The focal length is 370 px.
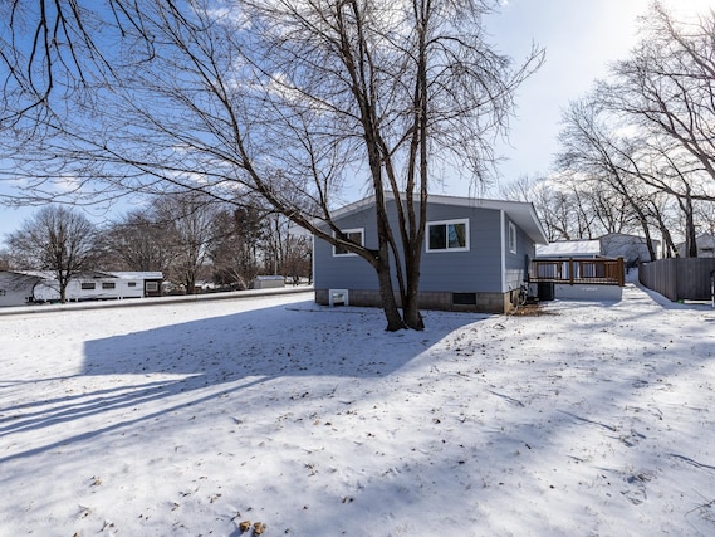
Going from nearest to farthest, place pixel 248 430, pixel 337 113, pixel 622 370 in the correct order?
1. pixel 248 430
2. pixel 622 370
3. pixel 337 113

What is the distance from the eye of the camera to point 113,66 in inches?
143

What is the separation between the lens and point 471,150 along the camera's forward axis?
7117mm

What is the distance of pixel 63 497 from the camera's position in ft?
8.01

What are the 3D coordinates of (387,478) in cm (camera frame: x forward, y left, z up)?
(252, -21, -144)

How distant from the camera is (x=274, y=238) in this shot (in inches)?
1596

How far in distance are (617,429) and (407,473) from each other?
1.97 meters

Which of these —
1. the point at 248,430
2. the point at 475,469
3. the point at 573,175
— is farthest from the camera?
the point at 573,175

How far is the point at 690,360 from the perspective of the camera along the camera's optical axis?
5.06 metres

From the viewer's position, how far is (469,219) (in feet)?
34.7

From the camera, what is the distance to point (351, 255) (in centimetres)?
1242

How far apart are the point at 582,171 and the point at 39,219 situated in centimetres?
3832

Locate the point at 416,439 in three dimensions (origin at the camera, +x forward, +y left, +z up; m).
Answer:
(3.07, -0.50, -1.43)

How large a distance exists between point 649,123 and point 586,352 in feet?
64.9

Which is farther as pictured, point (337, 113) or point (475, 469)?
point (337, 113)

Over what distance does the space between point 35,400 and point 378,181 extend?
6.28m

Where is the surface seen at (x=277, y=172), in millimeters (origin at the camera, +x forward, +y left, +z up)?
(7043, 1527, 1826)

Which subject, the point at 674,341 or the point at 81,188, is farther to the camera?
the point at 674,341

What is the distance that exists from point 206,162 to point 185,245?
1.50 meters

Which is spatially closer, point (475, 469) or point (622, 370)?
point (475, 469)

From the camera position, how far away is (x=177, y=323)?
35.0ft

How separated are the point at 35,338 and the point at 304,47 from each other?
8.99 meters

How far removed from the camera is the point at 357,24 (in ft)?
21.0
